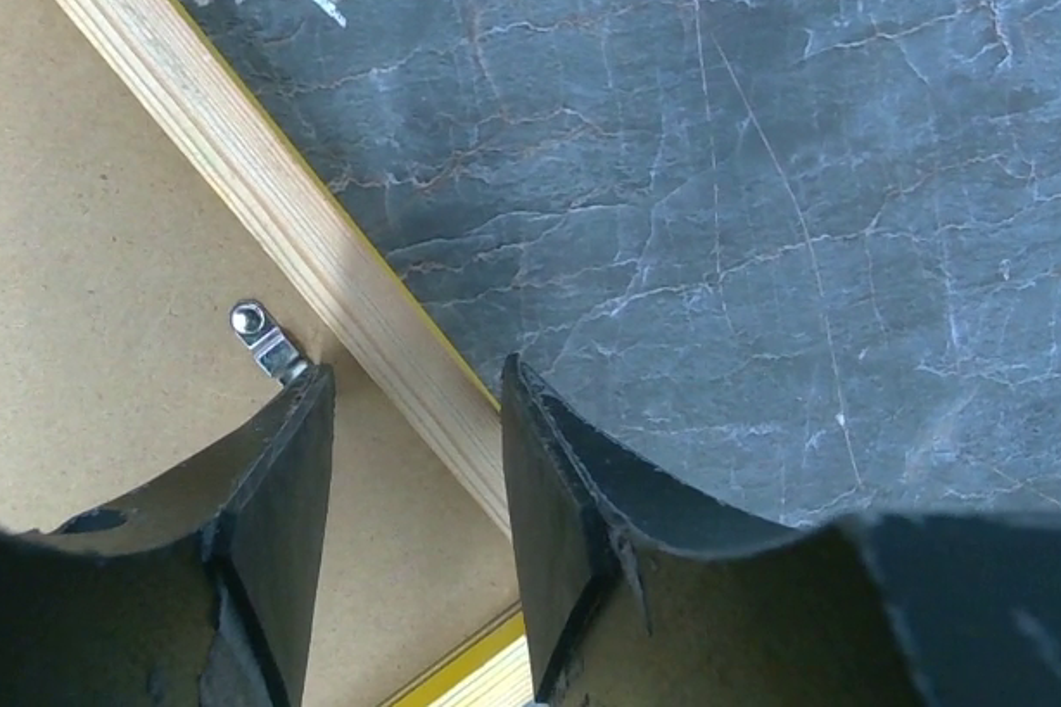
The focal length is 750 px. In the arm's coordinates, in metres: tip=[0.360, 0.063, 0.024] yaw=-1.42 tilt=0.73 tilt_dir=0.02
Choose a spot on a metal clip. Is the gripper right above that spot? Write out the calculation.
Metal clip: at (282, 360)
Spot straight below the gripper: (414, 377)
Error right in the picture ~ -0.026 m
Error up in the picture ~ 0.002 m
Picture right, in the arm's axes = (cos(yaw), sin(yaw)) = (cos(-1.42), sin(-1.42)) = (0.150, -0.989)
Picture up, in the arm's axes = (-sin(yaw), cos(yaw)) = (0.989, 0.150)
Move = error right * picture right + error up * picture up = -0.026 * (0.150, -0.989) + 0.002 * (0.989, 0.150) = (-0.002, 0.026) m
New position = tip + move = (0.360, 0.063) + (-0.002, 0.026) = (0.358, 0.089) m
Distance to move = sqrt((-0.002)**2 + 0.026**2) = 0.026 m
Lined up (within 0.02 m)? 0.026 >= 0.02, so no
